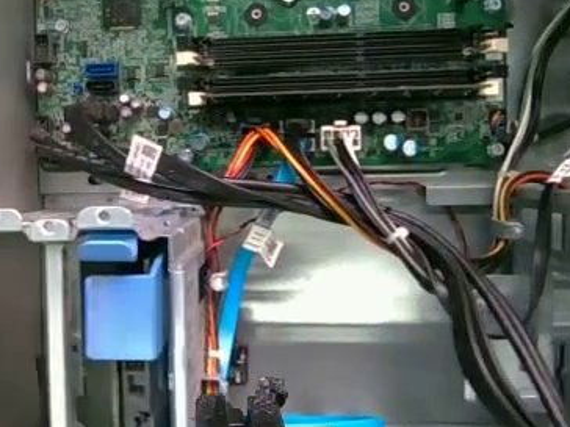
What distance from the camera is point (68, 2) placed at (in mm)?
316

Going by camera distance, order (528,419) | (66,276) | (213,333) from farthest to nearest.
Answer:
1. (213,333)
2. (528,419)
3. (66,276)

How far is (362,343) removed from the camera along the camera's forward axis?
350mm

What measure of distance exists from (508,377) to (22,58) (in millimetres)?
264

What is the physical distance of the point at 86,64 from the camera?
0.312 metres

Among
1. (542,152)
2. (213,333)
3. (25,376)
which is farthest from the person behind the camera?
(542,152)

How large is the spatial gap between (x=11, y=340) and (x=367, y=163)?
20.0 cm

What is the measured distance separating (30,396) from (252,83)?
0.200 metres

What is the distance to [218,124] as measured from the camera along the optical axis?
320 millimetres

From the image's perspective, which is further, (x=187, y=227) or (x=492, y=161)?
(x=492, y=161)

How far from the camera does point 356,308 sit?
1.145 ft

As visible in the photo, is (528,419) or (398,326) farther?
(398,326)

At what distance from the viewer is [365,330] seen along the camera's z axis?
1.147 ft

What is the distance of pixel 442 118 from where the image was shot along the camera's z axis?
12.76 inches

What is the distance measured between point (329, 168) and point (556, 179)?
0.332 feet

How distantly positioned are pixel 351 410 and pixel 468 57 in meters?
0.196

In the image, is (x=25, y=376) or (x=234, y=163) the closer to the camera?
(x=234, y=163)

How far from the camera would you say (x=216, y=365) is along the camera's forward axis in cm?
26.8

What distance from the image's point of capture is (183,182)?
25.8 cm

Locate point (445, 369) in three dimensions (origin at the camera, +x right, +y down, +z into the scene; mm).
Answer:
(85, 83, 351)

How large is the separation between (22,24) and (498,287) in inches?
10.45

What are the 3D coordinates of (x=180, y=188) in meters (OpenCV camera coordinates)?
(-0.045, -0.011, 0.264)

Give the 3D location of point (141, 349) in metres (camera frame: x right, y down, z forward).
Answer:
(-0.044, 0.042, 0.189)
